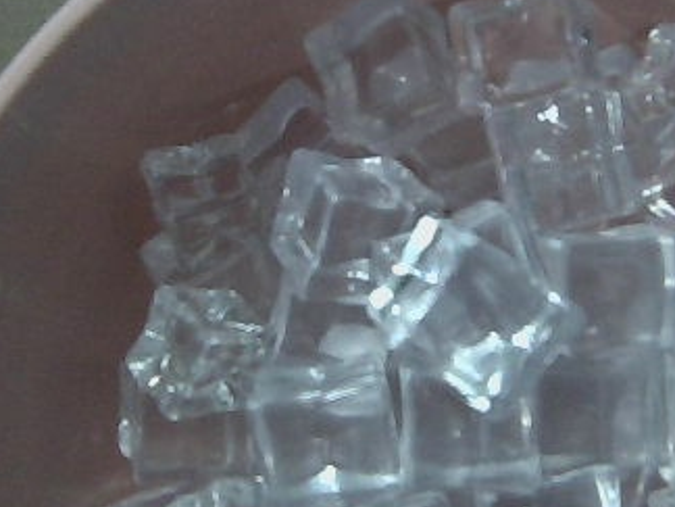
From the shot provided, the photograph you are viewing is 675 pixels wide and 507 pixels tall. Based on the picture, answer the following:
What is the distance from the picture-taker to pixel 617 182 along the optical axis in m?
0.174

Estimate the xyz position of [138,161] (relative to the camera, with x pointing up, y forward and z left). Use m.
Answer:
(0.017, 0.180, 0.037)

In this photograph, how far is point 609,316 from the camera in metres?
0.171

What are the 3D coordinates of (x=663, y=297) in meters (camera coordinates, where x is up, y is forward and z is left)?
(-0.008, 0.171, -0.058)

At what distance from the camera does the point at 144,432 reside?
18.4 cm

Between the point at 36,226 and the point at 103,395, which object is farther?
the point at 103,395

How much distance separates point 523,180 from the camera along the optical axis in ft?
0.569

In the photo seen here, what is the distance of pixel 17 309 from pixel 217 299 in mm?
36

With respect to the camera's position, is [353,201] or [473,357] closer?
[473,357]

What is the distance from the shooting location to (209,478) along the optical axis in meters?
0.183

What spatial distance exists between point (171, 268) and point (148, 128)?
0.029m

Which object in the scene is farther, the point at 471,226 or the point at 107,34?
the point at 471,226

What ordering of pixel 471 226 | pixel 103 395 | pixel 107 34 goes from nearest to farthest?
1. pixel 107 34
2. pixel 471 226
3. pixel 103 395

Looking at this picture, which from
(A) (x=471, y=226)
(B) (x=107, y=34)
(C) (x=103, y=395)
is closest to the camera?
(B) (x=107, y=34)

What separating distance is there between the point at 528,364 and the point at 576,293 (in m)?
0.025

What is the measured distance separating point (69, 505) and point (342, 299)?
67 millimetres

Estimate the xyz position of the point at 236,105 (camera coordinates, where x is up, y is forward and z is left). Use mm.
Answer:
(29, 185, 19)

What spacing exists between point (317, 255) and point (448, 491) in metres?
0.048

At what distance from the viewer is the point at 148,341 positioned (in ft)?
0.594

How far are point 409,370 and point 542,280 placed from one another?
28mm

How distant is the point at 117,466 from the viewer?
19.7 centimetres

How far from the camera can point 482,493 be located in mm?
170

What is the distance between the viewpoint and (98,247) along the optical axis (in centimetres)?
18.3
